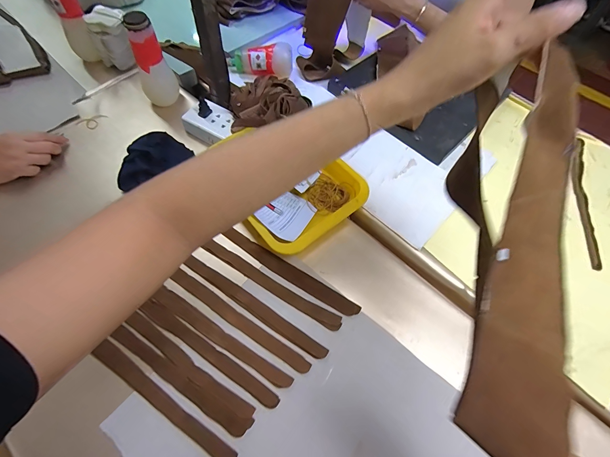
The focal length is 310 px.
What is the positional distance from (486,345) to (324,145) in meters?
0.19

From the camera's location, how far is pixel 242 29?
0.74 metres

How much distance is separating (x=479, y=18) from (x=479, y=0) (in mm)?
15

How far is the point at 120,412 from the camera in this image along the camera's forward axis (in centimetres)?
37.8

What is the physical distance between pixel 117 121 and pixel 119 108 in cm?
4.4

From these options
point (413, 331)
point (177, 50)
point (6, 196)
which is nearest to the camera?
point (413, 331)

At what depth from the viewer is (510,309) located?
0.22m

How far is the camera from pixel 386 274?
50.6 centimetres

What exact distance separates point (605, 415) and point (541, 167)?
1.326 feet

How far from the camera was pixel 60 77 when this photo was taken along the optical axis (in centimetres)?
67.0

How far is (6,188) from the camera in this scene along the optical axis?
51.2 centimetres

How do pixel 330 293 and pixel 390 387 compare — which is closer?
pixel 390 387

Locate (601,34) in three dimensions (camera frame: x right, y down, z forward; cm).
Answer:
(173.7, -114.5, 181.4)

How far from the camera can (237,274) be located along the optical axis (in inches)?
18.73

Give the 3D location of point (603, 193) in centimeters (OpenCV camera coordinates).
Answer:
(56.9, -6.9, 60.4)

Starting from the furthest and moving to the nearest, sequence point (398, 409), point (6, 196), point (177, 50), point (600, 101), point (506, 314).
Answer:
point (600, 101) > point (177, 50) > point (6, 196) > point (398, 409) > point (506, 314)

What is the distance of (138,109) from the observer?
2.042 ft

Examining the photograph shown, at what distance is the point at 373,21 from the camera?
630mm

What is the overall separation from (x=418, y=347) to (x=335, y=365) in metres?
0.12

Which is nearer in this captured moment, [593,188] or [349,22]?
[593,188]

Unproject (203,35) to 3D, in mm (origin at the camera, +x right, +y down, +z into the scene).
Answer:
(-170, -322, 489)

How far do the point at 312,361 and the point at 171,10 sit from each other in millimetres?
982
